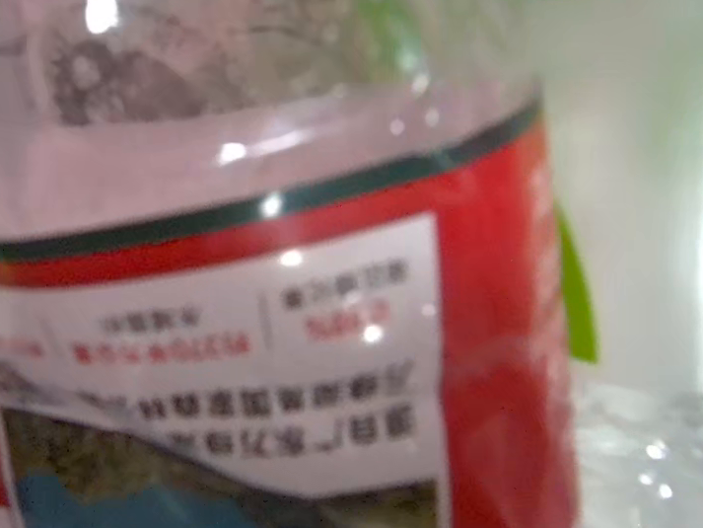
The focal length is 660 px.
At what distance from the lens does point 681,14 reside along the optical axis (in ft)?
0.236

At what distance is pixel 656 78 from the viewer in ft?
0.244

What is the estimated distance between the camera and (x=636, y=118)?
76mm

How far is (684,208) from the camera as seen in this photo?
79mm

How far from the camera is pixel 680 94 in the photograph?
0.075 meters
